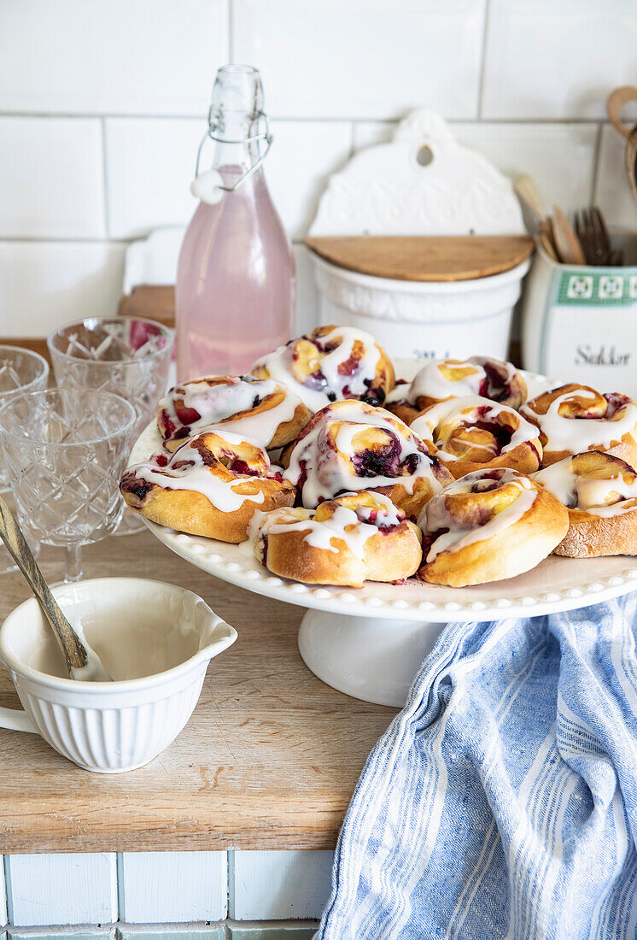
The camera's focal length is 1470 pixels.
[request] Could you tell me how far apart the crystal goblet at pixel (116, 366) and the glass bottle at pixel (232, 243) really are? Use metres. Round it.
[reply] 0.14 m
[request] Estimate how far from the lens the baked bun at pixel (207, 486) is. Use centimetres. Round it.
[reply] 84 cm
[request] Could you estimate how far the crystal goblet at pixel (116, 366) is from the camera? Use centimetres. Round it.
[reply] 101 cm
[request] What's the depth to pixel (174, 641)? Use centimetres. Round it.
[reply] 84 cm
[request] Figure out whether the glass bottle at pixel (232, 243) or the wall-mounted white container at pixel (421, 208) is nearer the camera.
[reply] the glass bottle
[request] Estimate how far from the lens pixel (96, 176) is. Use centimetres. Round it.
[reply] 131 cm
